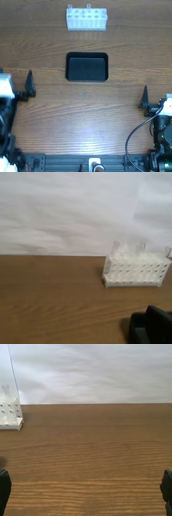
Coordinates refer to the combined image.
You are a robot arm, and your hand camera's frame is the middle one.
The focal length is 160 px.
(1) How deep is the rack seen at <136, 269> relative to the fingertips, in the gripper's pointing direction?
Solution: 31.8 cm
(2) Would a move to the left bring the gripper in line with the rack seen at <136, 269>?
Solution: no
